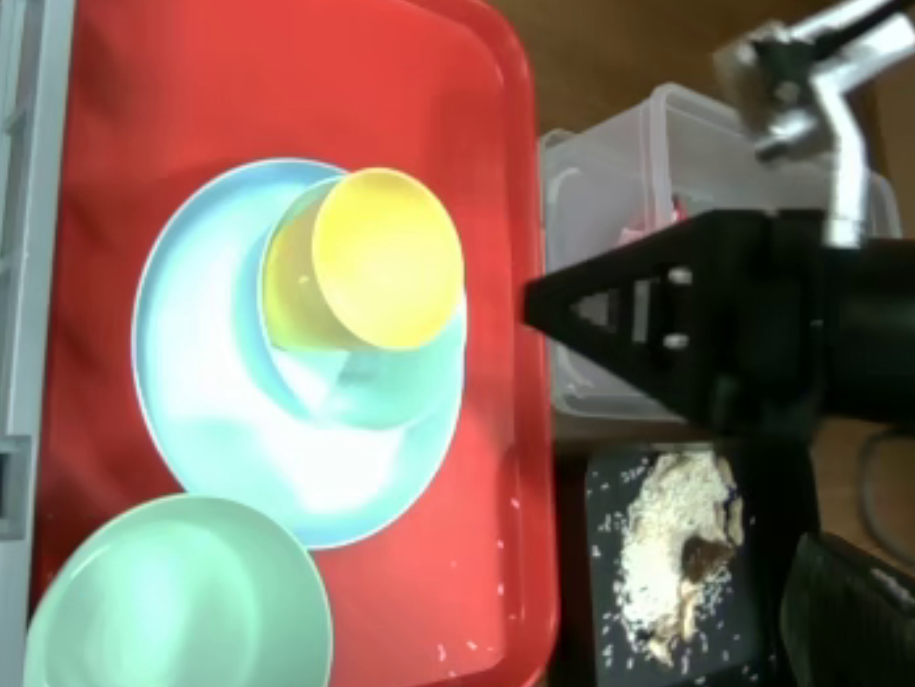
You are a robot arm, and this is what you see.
Query: Along the approach direction, how far must the gripper still advance to reach the pale green bowl at [182, 617], in inches?
Result: Approx. 7.3 inches.
Query: what depth is the red tray at [268, 48] at
Measure in inches.
Result: The depth is 17.4 inches.
Query: need to line the fingers up with the light blue plate at [334, 478], which way, left or right?
Result: Should be left.
Query: What lateral offset do the fingertips have to make up to be aligned with the red tray at [268, 48], in inches?
Result: About 2.3 inches to the left.
Query: gripper pushed 23 inches where it points... still short of the light blue plate at [334, 478]? Answer yes or no.
Result: no
